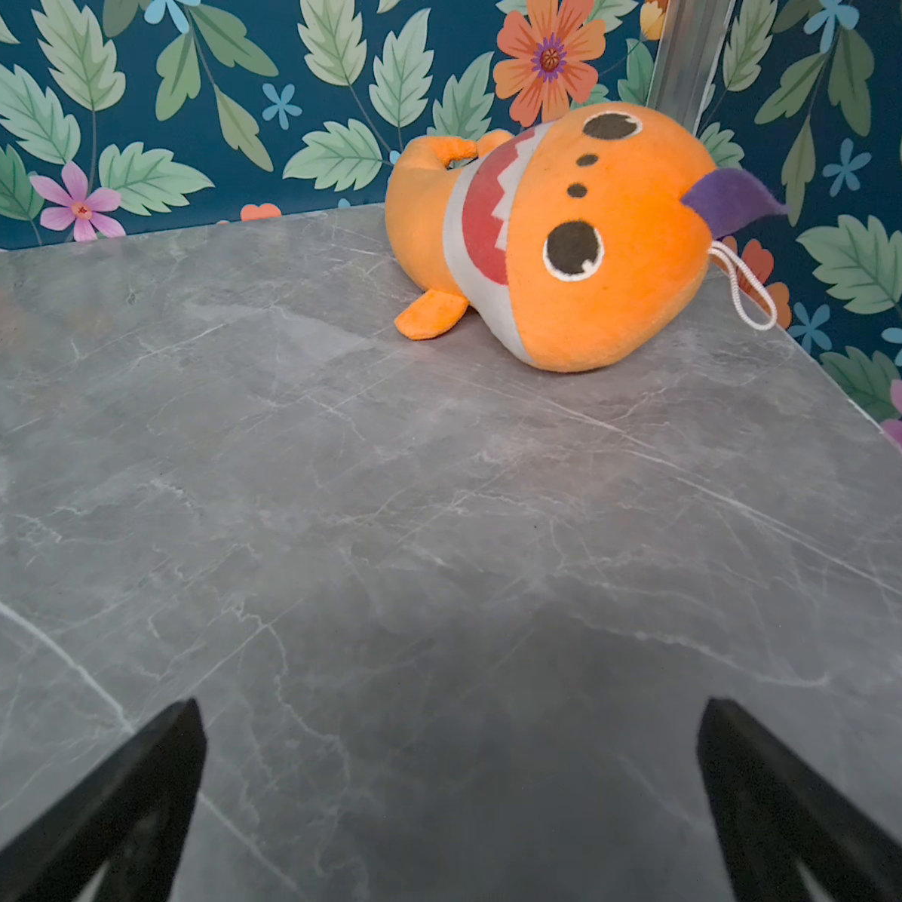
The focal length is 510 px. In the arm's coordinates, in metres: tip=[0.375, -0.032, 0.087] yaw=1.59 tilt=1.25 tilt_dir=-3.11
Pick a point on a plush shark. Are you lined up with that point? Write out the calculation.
Plush shark: at (566, 235)
Where the gripper would land if lowered vertically: (448, 822)
Error right in the image ≈ 0.053 m
Error up in the image ≈ 0.171 m
Image right, in the arm's axes = (cos(yaw), sin(yaw)) = (cos(1.59), sin(1.59)) = (-0.019, 1.000)
Image up, in the arm's axes = (-sin(yaw), cos(yaw)) = (-1.000, -0.019)
Move = error right × image right + error up × image up = 0.053 × (-0.019, 1.000) + 0.171 × (-1.000, -0.019) = (-0.172, 0.050) m
Goal = tip + move = (0.375, -0.032) + (-0.172, 0.050) = (0.203, 0.018) m
Distance to move = √((-0.172)² + 0.050²) = 0.179 m
Lined up (within 0.02 m)? 0.179 ≥ 0.02, so no
